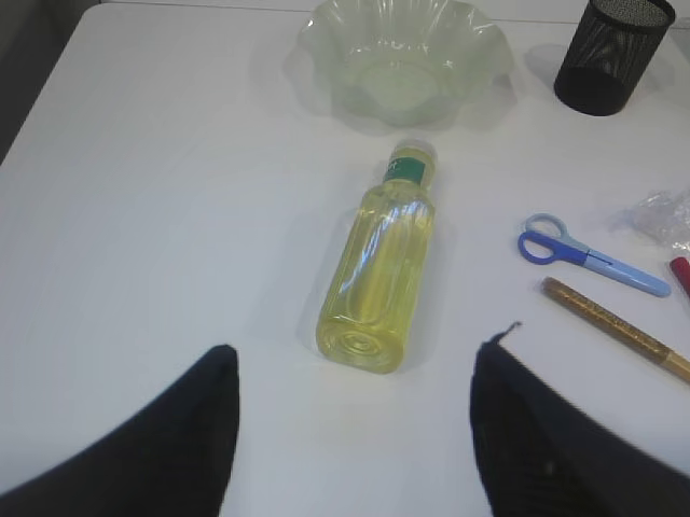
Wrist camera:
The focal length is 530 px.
**Question:** From the wrist camera view, how far is the yellow bottle from the fingertips?
**Answer:** approx. 0.250 m

